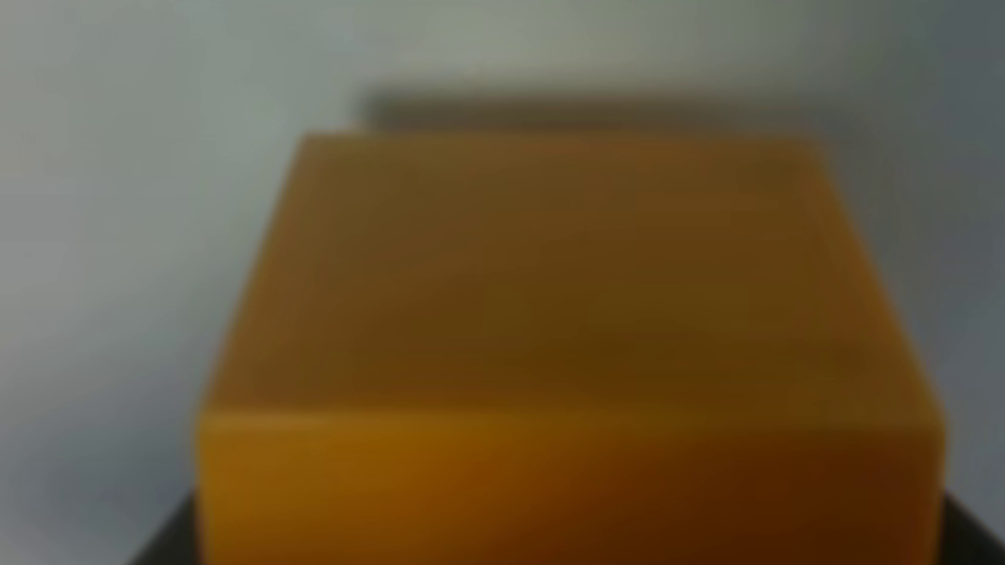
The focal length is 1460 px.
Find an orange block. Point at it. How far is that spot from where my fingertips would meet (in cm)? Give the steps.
Where the fingertips would meet: pixel (518, 506), depth ~ 12.0 cm
Orange block: pixel (571, 426), depth ~ 8.8 cm
Forward = object depth - fingertip depth = 8.8 - 12.0 = -3.2 cm
Right of the fingertips ~ 0.2 cm
Down from the fingertips ~ -1.3 cm
Straight-line distance = sqrt(forward**2 + right**2 + down**2) = sqrt((-3.2)**2 + 0.2**2 + (-1.3)**2) = 3.5 cm
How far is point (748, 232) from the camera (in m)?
0.110
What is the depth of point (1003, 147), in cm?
14.7
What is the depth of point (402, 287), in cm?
10.1
